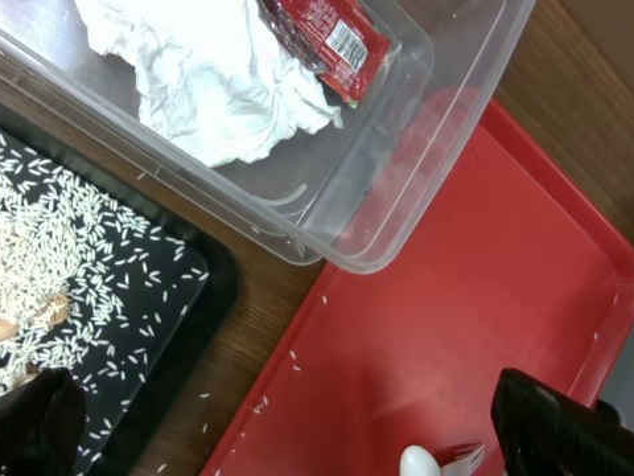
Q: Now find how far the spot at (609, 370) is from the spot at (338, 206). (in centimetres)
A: I get 32.1cm.
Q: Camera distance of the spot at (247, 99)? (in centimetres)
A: It's about 24.6cm away.
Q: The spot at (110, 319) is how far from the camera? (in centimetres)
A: 24.0cm, roughly.
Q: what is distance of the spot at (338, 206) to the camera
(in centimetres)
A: 29.1cm, roughly.
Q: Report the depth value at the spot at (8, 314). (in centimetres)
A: 21.6cm.
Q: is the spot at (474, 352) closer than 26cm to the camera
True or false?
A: false
